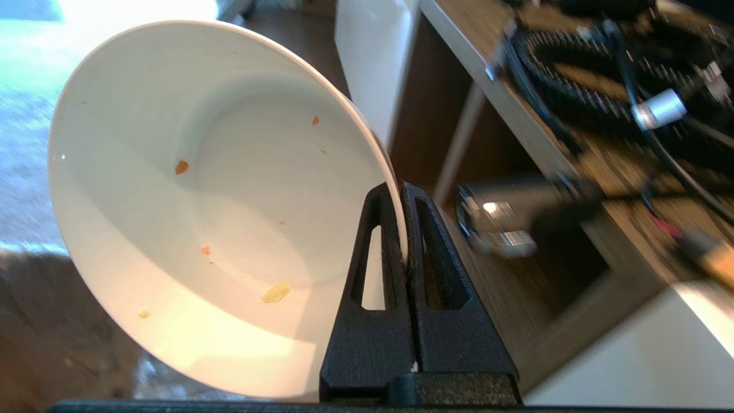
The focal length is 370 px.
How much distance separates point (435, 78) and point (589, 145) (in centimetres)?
29.9

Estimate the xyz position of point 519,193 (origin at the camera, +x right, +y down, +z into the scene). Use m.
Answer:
(0.084, -0.008, 0.205)

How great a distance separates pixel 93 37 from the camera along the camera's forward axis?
112.1 cm

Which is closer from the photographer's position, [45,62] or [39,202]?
[39,202]

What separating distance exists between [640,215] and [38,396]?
1.556ft

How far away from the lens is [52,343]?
29.8 centimetres

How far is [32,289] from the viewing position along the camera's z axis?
10.50 inches

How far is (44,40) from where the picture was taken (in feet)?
3.463

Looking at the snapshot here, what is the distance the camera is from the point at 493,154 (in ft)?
1.178

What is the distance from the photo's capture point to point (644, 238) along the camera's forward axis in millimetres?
188

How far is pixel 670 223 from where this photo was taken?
18.8 centimetres

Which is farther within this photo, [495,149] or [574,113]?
[495,149]

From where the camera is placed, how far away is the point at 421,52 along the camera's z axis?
1.528 feet

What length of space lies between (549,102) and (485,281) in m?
0.171

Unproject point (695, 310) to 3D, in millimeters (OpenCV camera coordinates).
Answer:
(141, 45, 158)

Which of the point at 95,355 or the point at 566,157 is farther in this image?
the point at 95,355

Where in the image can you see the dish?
(218, 206)

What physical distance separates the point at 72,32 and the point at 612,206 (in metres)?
1.475
